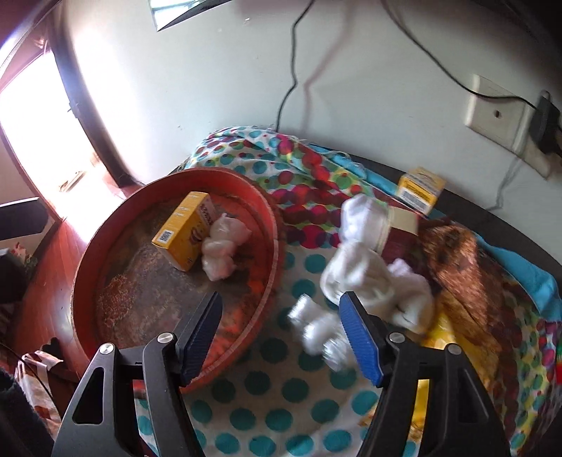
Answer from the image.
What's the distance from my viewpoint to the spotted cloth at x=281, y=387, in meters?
Roughly 0.159 meters
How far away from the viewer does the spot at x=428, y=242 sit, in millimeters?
Roughly 173 millimeters
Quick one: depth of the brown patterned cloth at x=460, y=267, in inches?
Roughly 6.0 inches
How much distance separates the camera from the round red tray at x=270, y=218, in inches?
Roughly 9.0 inches
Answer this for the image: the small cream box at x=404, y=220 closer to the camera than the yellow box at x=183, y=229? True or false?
True
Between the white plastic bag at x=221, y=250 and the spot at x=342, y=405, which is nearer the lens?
The spot at x=342, y=405
